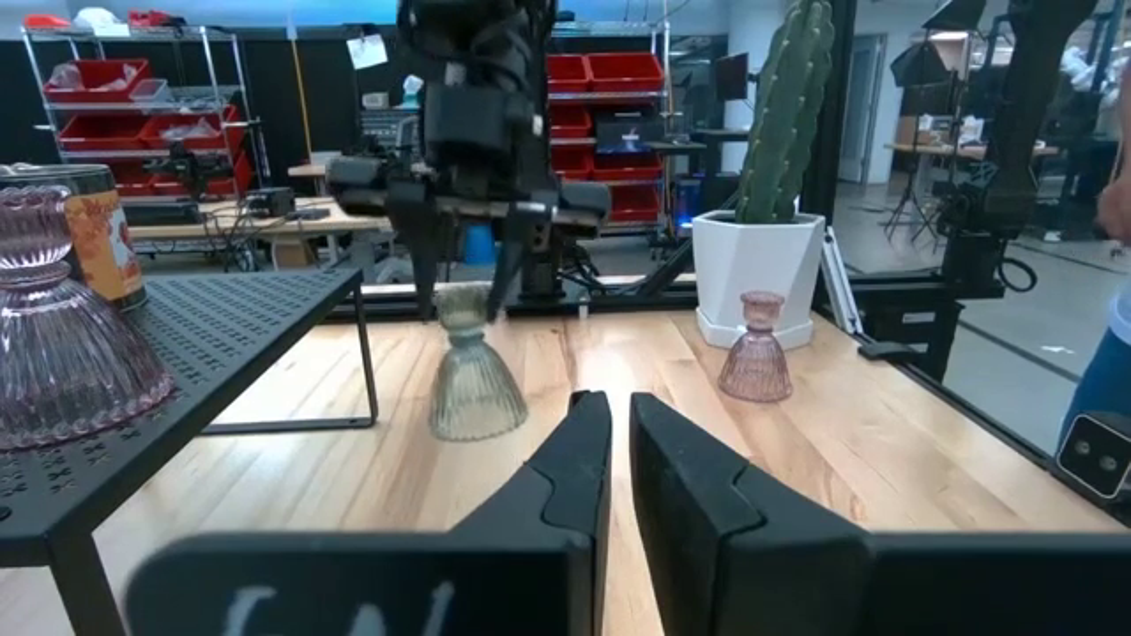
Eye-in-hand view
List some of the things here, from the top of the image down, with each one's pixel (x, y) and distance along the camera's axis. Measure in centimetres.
- green cactus: [796, 69], 55.8 cm
- red plastic bin: [94, 73], 264.1 cm
- red plastic bin: [124, 131], 263.4 cm
- red plastic bin: [151, 135], 252.0 cm
- red plastic bin: [242, 175], 272.4 cm
- white plant pot: [732, 260], 60.0 cm
- black metal shelf rack: [216, 334], 32.3 cm
- pink glass vase: [755, 366], 52.7 cm
- pink glass vase: [71, 366], 21.9 cm

